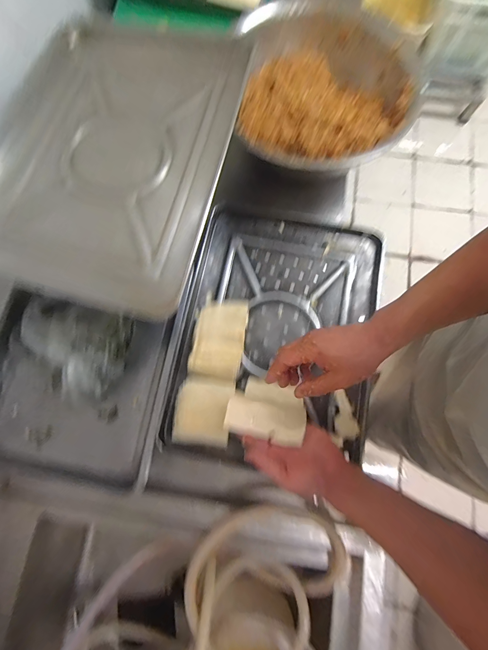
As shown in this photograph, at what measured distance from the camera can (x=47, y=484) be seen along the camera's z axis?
22.26 inches

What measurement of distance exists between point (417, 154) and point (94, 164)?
1782mm

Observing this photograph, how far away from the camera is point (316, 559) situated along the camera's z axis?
0.550 m

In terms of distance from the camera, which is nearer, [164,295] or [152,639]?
[164,295]

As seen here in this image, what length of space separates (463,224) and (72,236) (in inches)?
69.79

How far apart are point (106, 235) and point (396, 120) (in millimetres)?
662

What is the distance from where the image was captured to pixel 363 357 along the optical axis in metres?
0.378

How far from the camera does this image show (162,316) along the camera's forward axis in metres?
0.472

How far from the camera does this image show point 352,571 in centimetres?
54.8

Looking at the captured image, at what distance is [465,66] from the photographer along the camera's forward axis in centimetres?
154.0

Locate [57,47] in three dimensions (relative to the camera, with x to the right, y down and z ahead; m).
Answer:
(-0.377, -0.560, 0.604)

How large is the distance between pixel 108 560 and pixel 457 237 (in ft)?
6.232

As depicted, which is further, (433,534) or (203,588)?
(203,588)

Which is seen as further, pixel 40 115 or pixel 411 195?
pixel 411 195

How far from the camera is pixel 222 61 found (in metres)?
0.576

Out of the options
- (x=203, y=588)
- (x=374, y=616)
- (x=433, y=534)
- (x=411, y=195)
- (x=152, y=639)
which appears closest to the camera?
(x=433, y=534)

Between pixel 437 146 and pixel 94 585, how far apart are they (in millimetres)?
2365

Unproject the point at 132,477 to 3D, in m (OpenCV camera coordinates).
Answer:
(-0.214, 0.292, 0.574)

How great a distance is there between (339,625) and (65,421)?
0.637 m

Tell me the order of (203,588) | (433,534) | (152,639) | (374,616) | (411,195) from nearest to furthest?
(433,534) → (374,616) → (203,588) → (152,639) → (411,195)

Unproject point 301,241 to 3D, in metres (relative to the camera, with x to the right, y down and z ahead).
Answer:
(0.139, -0.202, 0.724)

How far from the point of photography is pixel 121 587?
76.1 cm

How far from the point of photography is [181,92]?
580mm
